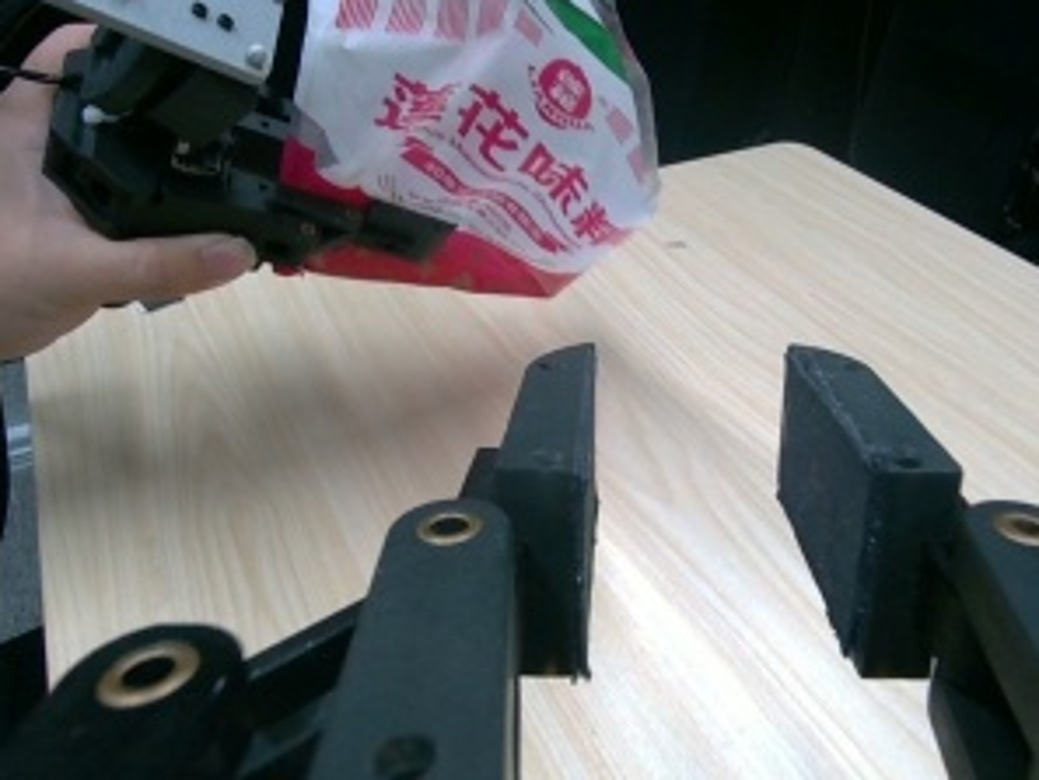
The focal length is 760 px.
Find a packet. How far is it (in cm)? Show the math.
Location: (474, 96)
Opposite edges: (299, 118), (648, 118)
Apparent span = 648 - 299 = 349 px
Actual span ≈ 11.8 cm
Distance from the camera = focal length * actual span / apparent span = 760 * 11.8 / 349 = 25.7 cm
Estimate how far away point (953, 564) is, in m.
0.071
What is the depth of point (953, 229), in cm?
58.4
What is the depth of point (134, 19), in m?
0.198
